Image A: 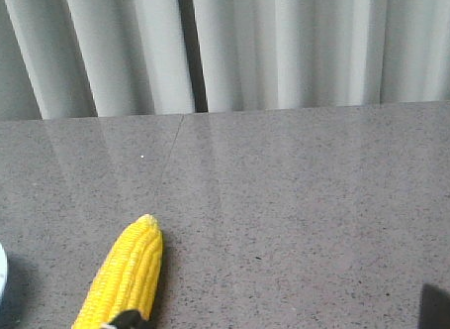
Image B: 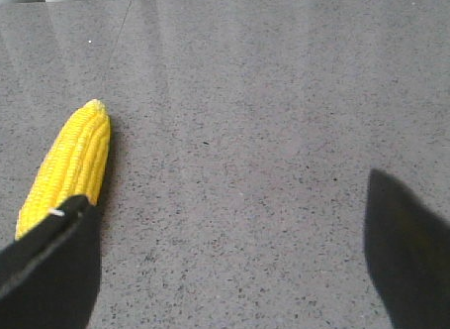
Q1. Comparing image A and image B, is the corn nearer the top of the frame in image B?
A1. yes

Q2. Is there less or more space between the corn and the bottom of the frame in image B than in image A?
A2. more

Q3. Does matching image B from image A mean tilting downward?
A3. yes

